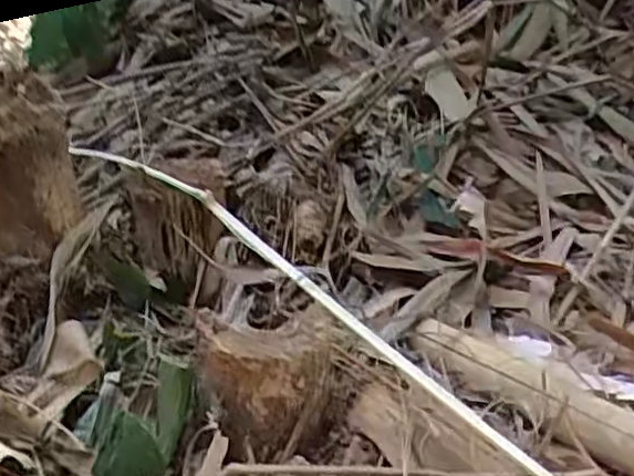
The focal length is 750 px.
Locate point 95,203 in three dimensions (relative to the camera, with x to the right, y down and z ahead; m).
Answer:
(-0.297, -0.047, 1.023)

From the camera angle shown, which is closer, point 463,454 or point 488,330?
point 463,454

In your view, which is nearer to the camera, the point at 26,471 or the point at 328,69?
the point at 26,471

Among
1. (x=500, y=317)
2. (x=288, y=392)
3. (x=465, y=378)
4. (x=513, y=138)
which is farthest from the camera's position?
(x=513, y=138)

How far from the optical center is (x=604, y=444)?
62.9 cm

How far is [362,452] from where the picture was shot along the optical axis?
635mm

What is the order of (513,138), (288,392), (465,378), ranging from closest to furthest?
(288,392)
(465,378)
(513,138)

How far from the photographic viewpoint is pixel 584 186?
94.3cm

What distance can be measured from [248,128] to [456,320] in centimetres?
57.7

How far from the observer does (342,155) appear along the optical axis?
102.8cm

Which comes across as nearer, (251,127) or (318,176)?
(318,176)

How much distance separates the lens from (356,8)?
4.337 ft

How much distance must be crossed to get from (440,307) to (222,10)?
94.6 centimetres

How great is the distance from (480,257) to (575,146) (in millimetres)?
280

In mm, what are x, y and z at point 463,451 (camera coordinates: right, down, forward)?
(125, 182, 639)

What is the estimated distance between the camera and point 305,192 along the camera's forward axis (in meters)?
0.967

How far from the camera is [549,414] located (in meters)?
0.662

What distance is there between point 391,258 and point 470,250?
3.67 inches

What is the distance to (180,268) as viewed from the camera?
2.861ft

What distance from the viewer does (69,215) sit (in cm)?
83.7

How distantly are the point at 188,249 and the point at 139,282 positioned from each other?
0.067 meters

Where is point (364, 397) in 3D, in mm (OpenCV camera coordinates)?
(41, 139, 653)

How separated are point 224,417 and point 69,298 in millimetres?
279
